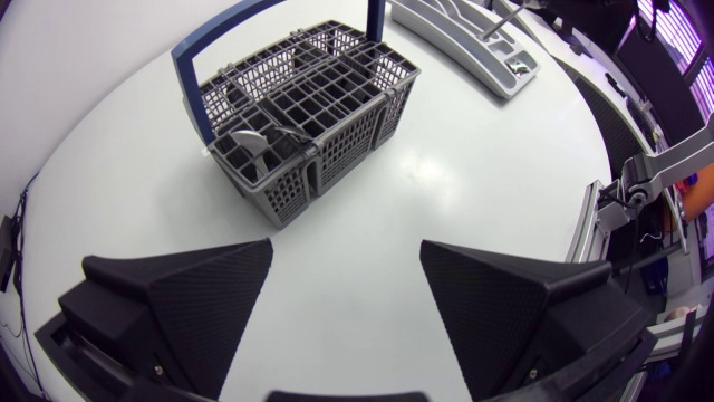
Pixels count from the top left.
the surface at (x=215, y=139) or the surface at (x=329, y=283) in front	surface at (x=215, y=139)
range to the basket at (x=318, y=117) (mm)	211
distance from camera to the surface at (x=498, y=93) (mm)	419
